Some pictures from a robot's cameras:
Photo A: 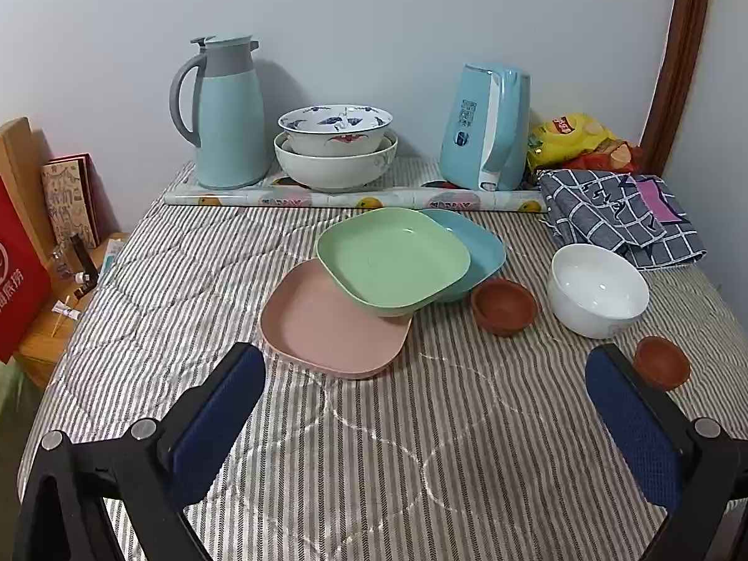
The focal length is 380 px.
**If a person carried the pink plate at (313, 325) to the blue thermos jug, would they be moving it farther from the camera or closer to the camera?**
farther

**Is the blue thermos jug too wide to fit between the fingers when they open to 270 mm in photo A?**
Nope.

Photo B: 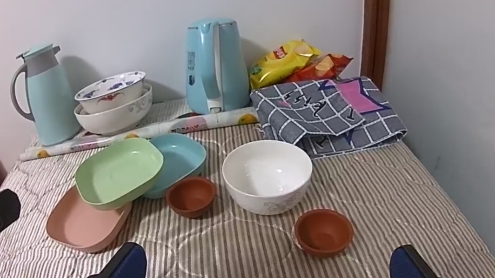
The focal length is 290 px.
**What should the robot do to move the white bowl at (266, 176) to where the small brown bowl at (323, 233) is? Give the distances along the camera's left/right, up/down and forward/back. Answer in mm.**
right 73, down 70, back 76

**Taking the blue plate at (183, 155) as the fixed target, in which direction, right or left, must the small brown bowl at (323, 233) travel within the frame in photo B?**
left

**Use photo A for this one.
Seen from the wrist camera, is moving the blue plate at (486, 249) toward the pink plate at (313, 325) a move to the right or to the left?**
left

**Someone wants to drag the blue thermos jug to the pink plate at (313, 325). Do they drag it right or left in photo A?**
left

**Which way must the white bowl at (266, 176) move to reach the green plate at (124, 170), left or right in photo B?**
left

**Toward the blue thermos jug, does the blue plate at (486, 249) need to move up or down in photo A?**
up

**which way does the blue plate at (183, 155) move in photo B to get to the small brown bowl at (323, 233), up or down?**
down

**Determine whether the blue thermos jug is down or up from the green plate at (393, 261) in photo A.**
up

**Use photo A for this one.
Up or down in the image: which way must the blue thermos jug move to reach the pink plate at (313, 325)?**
down

